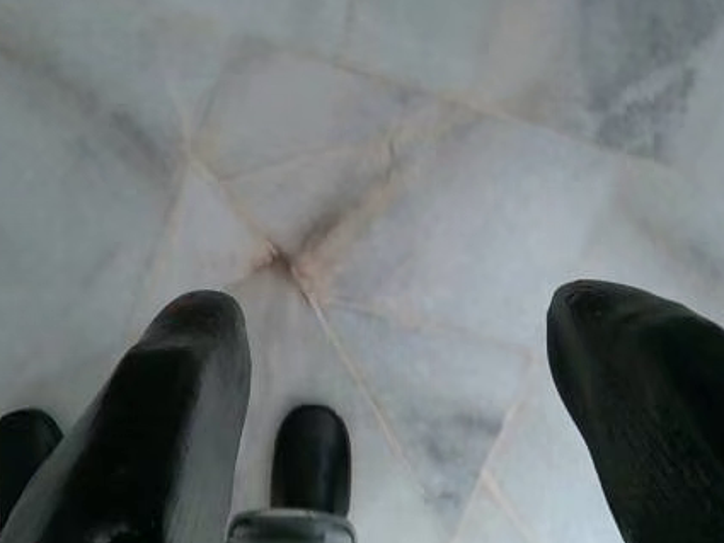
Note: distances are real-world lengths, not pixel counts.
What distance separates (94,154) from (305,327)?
271 mm

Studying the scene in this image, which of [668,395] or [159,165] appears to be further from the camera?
[159,165]

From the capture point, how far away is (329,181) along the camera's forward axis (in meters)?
0.677

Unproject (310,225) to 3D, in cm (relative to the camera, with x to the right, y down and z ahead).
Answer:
(-5.1, -4.5, 66.9)

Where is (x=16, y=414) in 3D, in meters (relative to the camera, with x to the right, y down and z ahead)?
(-0.318, 0.132, 0.617)

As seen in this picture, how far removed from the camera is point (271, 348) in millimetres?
649

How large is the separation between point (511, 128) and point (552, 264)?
0.469ft

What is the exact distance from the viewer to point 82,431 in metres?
0.064

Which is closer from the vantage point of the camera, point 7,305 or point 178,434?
point 178,434

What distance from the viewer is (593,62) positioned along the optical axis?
2.348 feet

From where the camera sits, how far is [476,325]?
66.5 centimetres

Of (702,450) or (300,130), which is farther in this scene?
(300,130)

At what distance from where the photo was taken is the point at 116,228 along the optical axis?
2.152ft

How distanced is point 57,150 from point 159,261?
0.505ft

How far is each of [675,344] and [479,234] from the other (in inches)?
24.08

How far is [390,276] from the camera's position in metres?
0.667

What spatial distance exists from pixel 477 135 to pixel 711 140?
9.41 inches

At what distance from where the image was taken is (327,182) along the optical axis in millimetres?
676

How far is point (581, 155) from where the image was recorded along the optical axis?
2.293 ft

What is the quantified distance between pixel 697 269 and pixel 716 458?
693mm

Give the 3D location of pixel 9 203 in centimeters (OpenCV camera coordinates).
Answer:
(-34.5, -6.7, 65.4)
